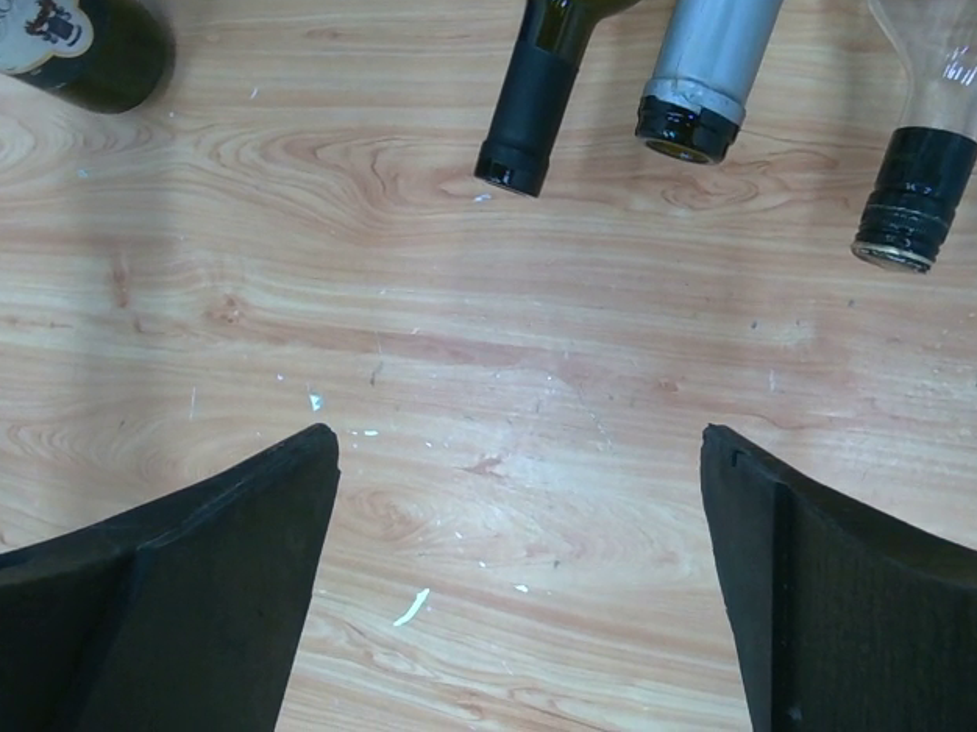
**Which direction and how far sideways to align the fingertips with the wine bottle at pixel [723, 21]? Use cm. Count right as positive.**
5.3

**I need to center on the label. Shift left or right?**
left

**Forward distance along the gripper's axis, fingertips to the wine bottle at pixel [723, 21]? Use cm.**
9.9

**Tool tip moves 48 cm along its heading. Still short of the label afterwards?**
no

